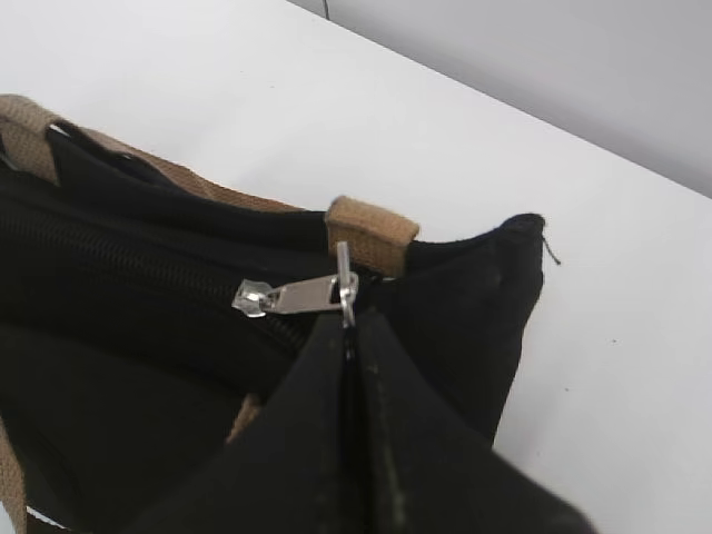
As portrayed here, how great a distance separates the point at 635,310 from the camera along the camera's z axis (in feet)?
1.03

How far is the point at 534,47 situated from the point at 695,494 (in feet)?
0.92

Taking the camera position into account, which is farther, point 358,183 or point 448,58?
point 448,58

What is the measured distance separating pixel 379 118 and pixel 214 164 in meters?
0.12

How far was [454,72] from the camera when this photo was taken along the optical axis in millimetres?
433

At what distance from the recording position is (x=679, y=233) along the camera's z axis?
332 mm

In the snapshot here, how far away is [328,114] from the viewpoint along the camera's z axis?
397mm

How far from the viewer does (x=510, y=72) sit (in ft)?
1.31

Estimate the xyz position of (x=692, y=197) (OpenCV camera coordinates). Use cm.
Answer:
(20.7, -3.1, 34.2)

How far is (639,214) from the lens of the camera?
340mm

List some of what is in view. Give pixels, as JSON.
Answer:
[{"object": "tan strap stub", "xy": [372, 228]}, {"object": "zipper", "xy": [134, 267]}]

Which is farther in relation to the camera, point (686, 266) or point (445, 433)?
point (686, 266)

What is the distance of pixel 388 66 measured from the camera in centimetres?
41.3

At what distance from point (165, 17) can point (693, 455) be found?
18.83 inches

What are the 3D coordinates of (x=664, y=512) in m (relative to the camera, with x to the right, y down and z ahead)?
(0.150, 0.130, 0.270)

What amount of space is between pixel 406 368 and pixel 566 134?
1.054ft

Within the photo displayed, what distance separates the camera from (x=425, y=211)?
353mm

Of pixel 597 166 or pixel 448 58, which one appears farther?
pixel 448 58
